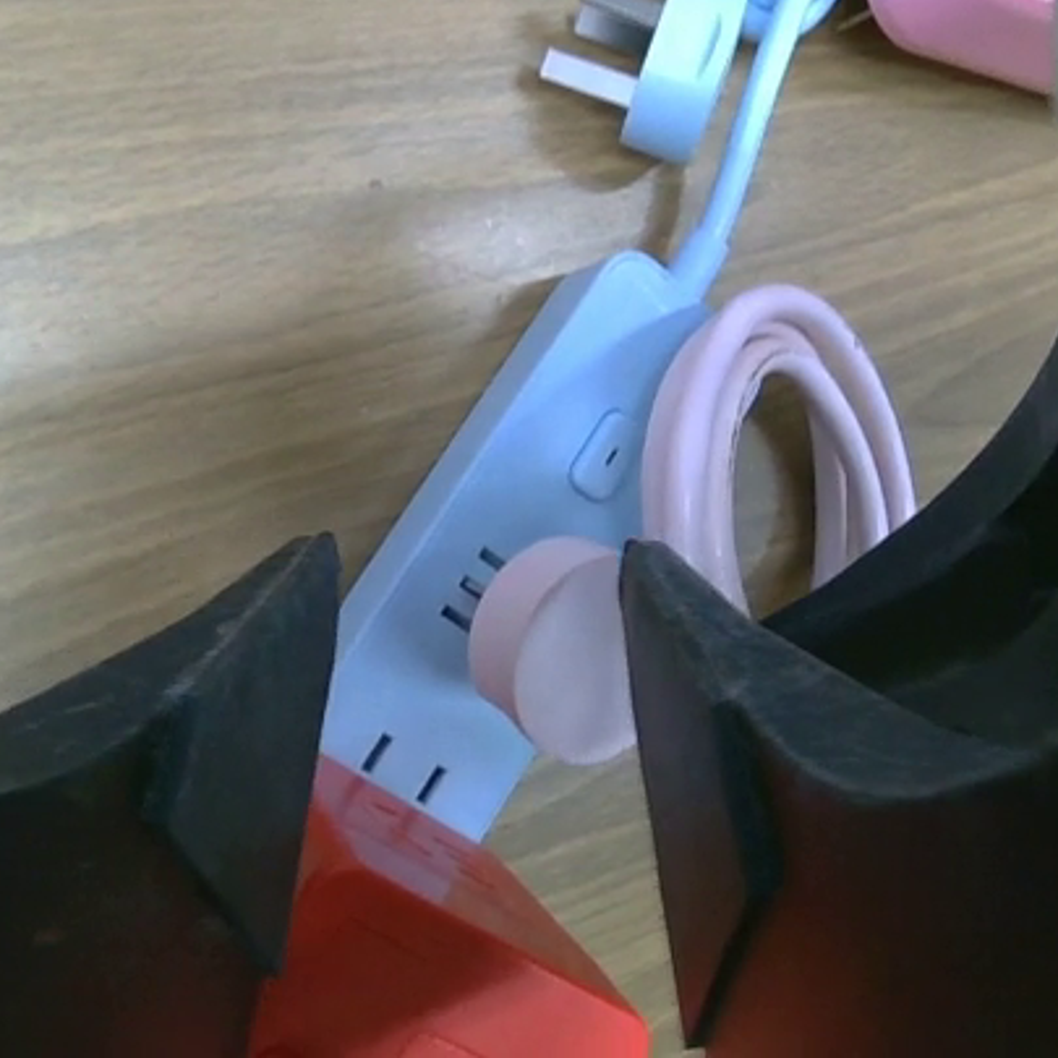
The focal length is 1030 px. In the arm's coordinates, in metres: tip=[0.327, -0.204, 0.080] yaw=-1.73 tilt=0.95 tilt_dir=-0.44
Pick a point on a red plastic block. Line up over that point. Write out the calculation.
Red plastic block: pixel (421, 954)
Spot straight below the gripper: (399, 533)
Error right in the image ≈ -0.013 m (measured in the arm's xy plane; from this camera angle, the point appears right of the landing spot)
Error up in the image ≈ -0.049 m
Image right, in the arm's axes = (cos(yaw), sin(yaw)) = (cos(-1.73), sin(-1.73)) = (-0.159, -0.987)
Image up, in the arm's axes = (-sin(yaw), cos(yaw)) = (0.987, -0.159)
Move = error right × image right + error up × image up = -0.013 × (-0.159, -0.987) + (-0.049) × (0.987, -0.159) = (-0.046, 0.021) m
Goal = tip + move = (0.327, -0.204) + (-0.046, 0.021) = (0.281, -0.183) m
Distance to move = √((-0.046)² + 0.021²) = 0.051 m
Lined up to begin with (within 0.02 m)? 0.051 ≥ 0.02, so no
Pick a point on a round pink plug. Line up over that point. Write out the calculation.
Round pink plug: pixel (560, 654)
Spot straight below the gripper: (399, 533)
Error right in the image ≈ 0.019 m
Error up in the image ≈ -0.018 m
Image right, in the arm's axes = (cos(yaw), sin(yaw)) = (cos(-1.73), sin(-1.73)) = (-0.159, -0.987)
Image up, in the arm's axes = (-sin(yaw), cos(yaw)) = (0.987, -0.159)
Move = error right × image right + error up × image up = 0.019 × (-0.159, -0.987) + (-0.018) × (0.987, -0.159) = (-0.021, -0.016) m
Goal = tip + move = (0.327, -0.204) + (-0.021, -0.016) = (0.306, -0.220) m
Distance to move = √((-0.021)² + (-0.016)²) = 0.026 m
Lined up to begin with (within 0.02 m)? 0.026 ≥ 0.02, so no
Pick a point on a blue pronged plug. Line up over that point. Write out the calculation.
Blue pronged plug: pixel (683, 79)
Spot straight below the gripper: (399, 533)
Error right in the image ≈ 0.055 m
Error up in the image ≈ 0.089 m
Image right, in the arm's axes = (cos(yaw), sin(yaw)) = (cos(-1.73), sin(-1.73)) = (-0.159, -0.987)
Image up, in the arm's axes = (-sin(yaw), cos(yaw)) = (0.987, -0.159)
Move = error right × image right + error up × image up = 0.055 × (-0.159, -0.987) + 0.089 × (0.987, -0.159) = (0.079, -0.068) m
Goal = tip + move = (0.327, -0.204) + (0.079, -0.068) = (0.406, -0.272) m
Distance to move = √(0.079² + (-0.068)²) = 0.104 m
Lined up to begin with (within 0.02 m)? 0.104 ≥ 0.02, so no
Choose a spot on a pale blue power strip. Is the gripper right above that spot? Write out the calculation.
Pale blue power strip: pixel (513, 471)
Spot straight below the gripper: (399, 533)
Error right in the image ≈ 0.020 m
Error up in the image ≈ 0.012 m
Image right, in the arm's axes = (cos(yaw), sin(yaw)) = (cos(-1.73), sin(-1.73)) = (-0.159, -0.987)
Image up, in the arm's axes = (-sin(yaw), cos(yaw)) = (0.987, -0.159)
Move = error right × image right + error up × image up = 0.020 × (-0.159, -0.987) + 0.012 × (0.987, -0.159) = (0.009, -0.022) m
Goal = tip + move = (0.327, -0.204) + (0.009, -0.022) = (0.336, -0.226) m
Distance to move = √(0.009² + (-0.022)²) = 0.024 m
Lined up (within 0.02 m)? 0.024 ≥ 0.02, so no
